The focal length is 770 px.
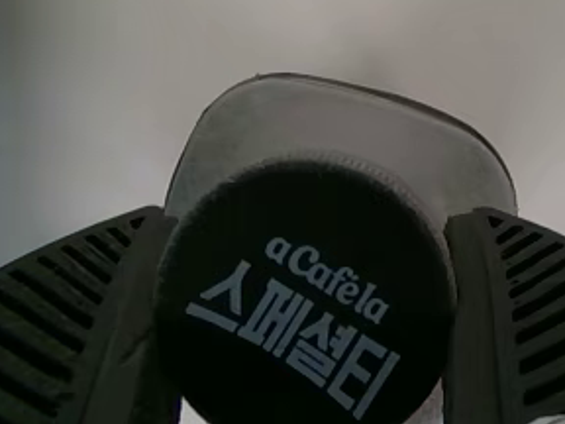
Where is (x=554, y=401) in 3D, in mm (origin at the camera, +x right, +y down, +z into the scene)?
(29, 20, 81)

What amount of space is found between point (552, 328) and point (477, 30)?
18.9 centimetres

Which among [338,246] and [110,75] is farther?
[110,75]

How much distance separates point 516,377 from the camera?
85mm

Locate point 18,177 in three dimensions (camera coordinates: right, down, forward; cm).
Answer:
(-9.1, -1.2, 27.8)

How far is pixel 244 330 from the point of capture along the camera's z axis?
0.333ft

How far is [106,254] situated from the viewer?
0.12 m

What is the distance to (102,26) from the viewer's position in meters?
0.27

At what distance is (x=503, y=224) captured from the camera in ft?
0.38

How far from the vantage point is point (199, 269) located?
0.332 feet

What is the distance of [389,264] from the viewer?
98 millimetres

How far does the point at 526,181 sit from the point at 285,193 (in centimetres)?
18.3

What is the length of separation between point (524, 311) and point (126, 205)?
0.20m

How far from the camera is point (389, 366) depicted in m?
0.10

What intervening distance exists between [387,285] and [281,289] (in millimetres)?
14

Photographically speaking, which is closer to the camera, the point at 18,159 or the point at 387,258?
the point at 387,258

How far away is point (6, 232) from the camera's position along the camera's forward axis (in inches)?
10.97

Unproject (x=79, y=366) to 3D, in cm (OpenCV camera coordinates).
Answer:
(-2.3, 1.7, 9.2)

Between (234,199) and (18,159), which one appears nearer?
(234,199)

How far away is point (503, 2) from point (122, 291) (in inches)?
7.89
